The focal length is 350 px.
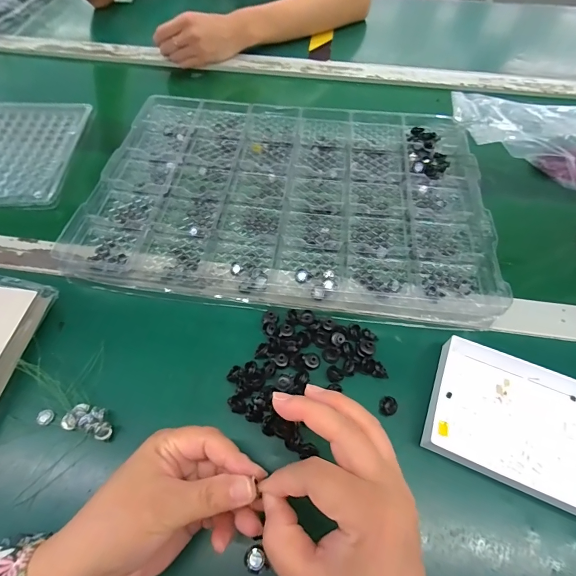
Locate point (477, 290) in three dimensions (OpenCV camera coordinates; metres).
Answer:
(0.189, 0.003, 0.352)

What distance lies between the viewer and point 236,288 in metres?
0.363

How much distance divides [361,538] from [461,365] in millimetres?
214

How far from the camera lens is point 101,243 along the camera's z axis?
0.378 meters

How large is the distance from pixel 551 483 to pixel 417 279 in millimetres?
198

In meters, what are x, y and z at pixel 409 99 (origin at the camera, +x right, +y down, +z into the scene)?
(0.206, -0.320, 0.599)

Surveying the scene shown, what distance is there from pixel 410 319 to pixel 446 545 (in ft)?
0.608

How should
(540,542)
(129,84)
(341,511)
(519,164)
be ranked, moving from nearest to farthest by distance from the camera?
(341,511) → (540,542) → (519,164) → (129,84)

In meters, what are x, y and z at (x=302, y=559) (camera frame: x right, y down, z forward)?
(0.007, 0.131, 0.170)

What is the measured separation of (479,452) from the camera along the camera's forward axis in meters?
0.291

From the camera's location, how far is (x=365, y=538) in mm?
161

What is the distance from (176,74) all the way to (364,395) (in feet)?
2.139

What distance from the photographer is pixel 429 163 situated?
44.4 centimetres

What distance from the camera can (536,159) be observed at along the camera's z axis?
0.486 m

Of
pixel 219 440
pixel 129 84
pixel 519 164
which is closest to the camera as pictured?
pixel 219 440

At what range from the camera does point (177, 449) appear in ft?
0.734

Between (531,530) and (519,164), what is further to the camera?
(519,164)

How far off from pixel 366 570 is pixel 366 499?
0.027 meters

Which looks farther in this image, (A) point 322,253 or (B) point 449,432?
(A) point 322,253

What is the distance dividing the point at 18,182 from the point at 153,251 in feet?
0.801

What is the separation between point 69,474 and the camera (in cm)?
28.4

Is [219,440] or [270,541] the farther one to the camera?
[219,440]

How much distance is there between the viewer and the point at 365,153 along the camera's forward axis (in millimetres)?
480
